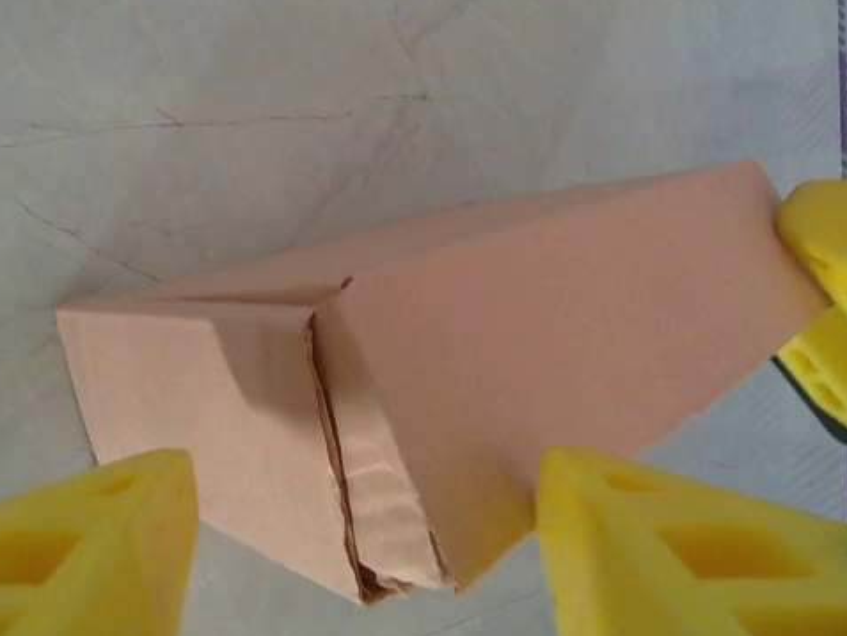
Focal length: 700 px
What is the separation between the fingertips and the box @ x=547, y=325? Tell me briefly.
Looks like 40 mm.
